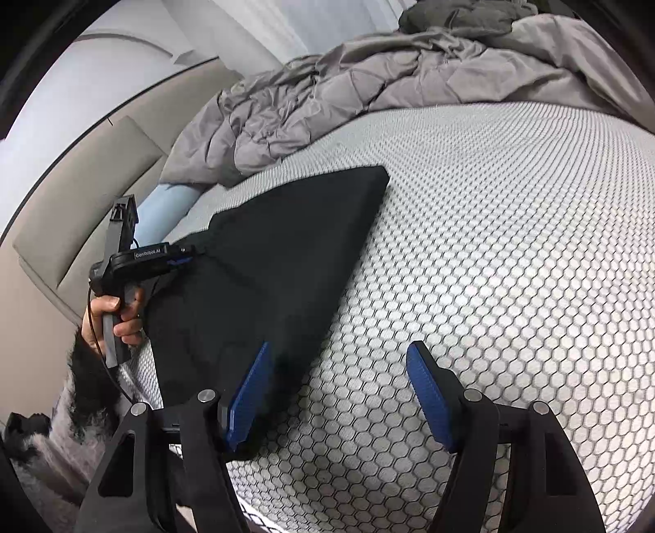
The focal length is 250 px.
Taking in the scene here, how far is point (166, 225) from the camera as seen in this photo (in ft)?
2.377

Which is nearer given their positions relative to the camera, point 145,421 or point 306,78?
point 145,421

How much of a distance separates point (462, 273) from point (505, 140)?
23.4cm

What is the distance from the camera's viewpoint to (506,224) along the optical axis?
16.4cm

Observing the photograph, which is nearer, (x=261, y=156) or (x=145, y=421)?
(x=145, y=421)

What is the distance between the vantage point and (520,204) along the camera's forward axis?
168 mm

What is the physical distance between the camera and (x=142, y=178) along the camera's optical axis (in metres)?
0.957

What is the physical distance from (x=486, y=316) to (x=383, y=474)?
0.110m

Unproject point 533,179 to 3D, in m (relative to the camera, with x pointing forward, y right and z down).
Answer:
(0.175, 0.202, -0.100)

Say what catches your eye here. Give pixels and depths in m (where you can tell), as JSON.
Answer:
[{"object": "beige headboard", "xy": [69, 228]}, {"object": "pale blue pillow", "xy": [168, 206], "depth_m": 0.740}, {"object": "pants", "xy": [278, 253]}]

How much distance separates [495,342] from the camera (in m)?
0.120

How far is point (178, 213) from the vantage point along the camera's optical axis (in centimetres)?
76.0

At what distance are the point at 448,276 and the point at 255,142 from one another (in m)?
0.668

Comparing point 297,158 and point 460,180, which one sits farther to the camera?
point 297,158

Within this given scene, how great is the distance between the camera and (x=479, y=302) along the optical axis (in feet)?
0.461

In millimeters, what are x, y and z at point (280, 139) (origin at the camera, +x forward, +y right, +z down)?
(588, -136, -373)

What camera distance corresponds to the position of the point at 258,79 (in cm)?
67.2

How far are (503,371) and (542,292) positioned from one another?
0.197 ft
